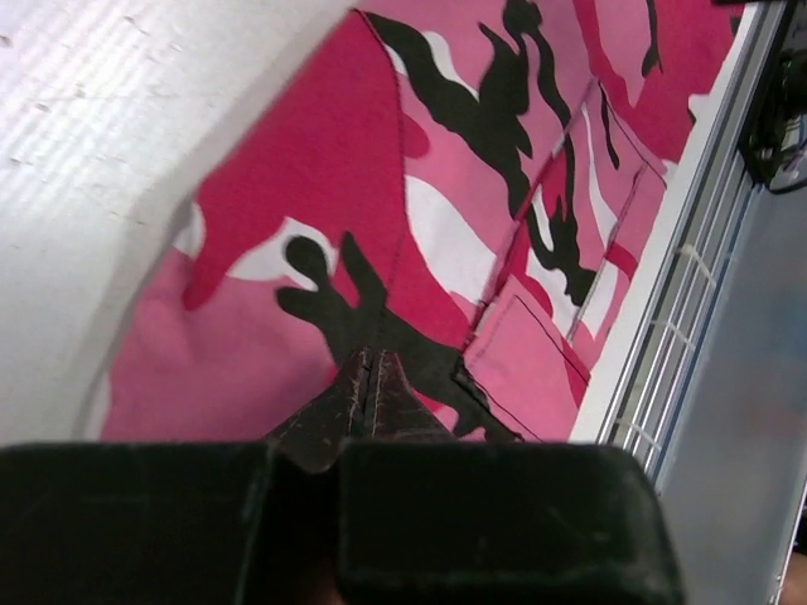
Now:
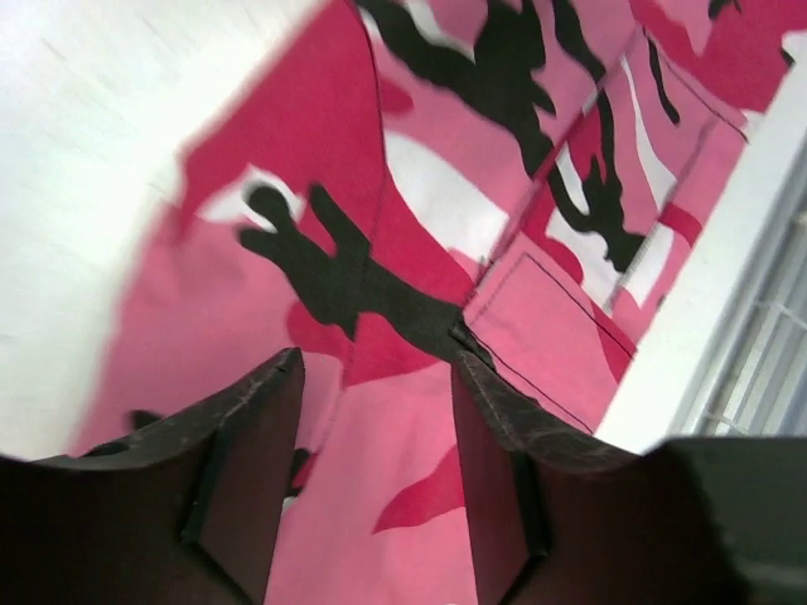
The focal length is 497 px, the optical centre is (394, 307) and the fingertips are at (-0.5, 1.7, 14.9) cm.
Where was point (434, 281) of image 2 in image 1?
[439, 326]
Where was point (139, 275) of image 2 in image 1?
[137, 337]
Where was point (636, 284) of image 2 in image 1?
[589, 316]
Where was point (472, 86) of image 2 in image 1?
[474, 128]
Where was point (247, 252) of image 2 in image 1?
[287, 314]
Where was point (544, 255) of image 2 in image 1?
[528, 295]
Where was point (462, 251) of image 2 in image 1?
[461, 294]
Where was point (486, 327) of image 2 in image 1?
[482, 369]
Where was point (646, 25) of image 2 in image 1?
[599, 78]
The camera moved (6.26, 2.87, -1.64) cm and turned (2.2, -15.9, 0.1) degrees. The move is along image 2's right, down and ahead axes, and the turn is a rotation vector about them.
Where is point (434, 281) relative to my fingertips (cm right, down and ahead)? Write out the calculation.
In image 1: (439, 326)
Lens distortion: small
With the camera's turn undone = (439, 326) rotated by (-2.2, 15.9, -0.1) degrees = (586, 347)
Parallax in x = 586 - 434 = 152 px
Pixels from centre = 586 - 394 = 192 px
Depth = (focal length · move right - pixels from centre · move ahead) / parallax = (497 · 6.26 - 192 · (-1.64)) / 152 = (3111.22 - (-314.88)) / 152 = 3426.1 / 152 = 22.5 cm
Right of the camera = (x - centre x) · depth / focal length = (434 - 394) · 22.5 / 497 = 1.8 cm
Down from the camera = (y - centre y) · depth / focal length = (281 - 307) · 22.5 / 497 = -1.2 cm
From the fingertips = (right, down, depth) - fingertips = (1.8, -1.2, 22.5) - (-0.5, 1.7, 14.9) = (2.3, -2.9, 7.6) cm
Would closing now pinch that exact spot? no
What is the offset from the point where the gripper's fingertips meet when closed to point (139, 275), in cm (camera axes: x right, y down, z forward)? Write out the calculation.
In image 1: (137, 337)
Lens distortion: small
With the camera's turn undone = (137, 337) rotated by (-2.2, 15.9, -0.1) degrees = (293, 353)
Parallax in x = 293 - 139 = 154 px
Pixels from centre = 293 - 394 = -101 px
Depth = (focal length · move right - pixels from centre · move ahead) / parallax = (497 · 6.26 - (-101) · (-1.64)) / 154 = (3111.22 - 165.64) / 154 = 2945.58 / 154 = 19.1 cm
Right of the camera = (x - centre x) · depth / focal length = (139 - 394) · 19.1 / 497 = -9.8 cm
Down from the camera = (y - centre y) · depth / focal length = (275 - 307) · 19.1 / 497 = -1.2 cm
From the fingertips = (right, down, depth) - fingertips = (-9.8, -1.2, 19.1) - (-0.5, 1.7, 14.9) = (-9.3, -2.9, 4.2) cm
Would closing now pinch that exact spot? no
